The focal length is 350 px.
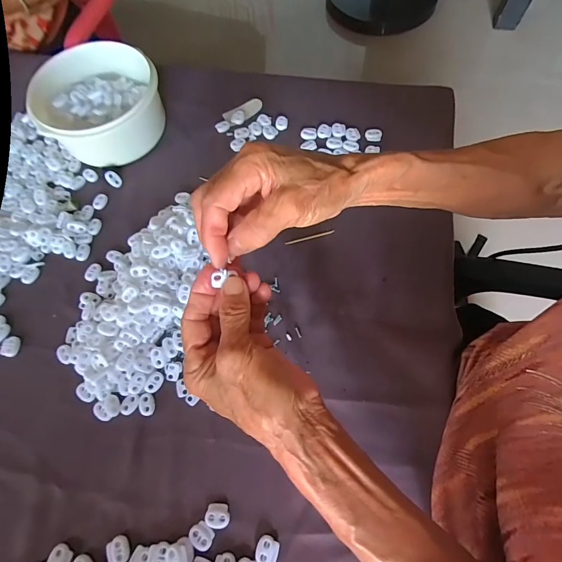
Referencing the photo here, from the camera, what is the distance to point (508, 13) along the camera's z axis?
1.20 metres

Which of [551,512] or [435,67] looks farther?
[435,67]

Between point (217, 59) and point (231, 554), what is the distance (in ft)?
7.63

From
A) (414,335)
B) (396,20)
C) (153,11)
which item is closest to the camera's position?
(414,335)

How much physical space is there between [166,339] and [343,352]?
192 millimetres

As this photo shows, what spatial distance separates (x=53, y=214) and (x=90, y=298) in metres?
0.13

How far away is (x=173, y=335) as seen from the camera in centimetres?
38.7

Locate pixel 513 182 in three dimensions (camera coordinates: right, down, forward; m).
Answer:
(0.188, -0.080, 0.285)

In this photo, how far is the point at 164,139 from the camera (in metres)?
0.51

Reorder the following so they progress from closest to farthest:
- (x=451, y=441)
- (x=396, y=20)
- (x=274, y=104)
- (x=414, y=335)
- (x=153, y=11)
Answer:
(x=451, y=441) → (x=414, y=335) → (x=274, y=104) → (x=396, y=20) → (x=153, y=11)

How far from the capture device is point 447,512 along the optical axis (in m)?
0.30

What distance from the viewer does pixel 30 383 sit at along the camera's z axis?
380 millimetres

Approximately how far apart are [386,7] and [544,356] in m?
1.46

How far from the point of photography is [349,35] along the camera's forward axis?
4.367ft

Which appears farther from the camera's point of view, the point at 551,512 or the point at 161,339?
the point at 161,339

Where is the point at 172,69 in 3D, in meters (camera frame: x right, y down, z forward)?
(-0.163, -0.318, 0.531)

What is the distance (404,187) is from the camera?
0.881 feet

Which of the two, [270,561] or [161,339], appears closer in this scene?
[270,561]

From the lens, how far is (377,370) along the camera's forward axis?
37.1 cm

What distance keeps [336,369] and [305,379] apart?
0.15 meters

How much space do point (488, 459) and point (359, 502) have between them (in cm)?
13.8

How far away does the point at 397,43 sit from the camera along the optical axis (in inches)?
51.72

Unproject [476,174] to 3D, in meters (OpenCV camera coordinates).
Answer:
(0.154, -0.084, 0.279)
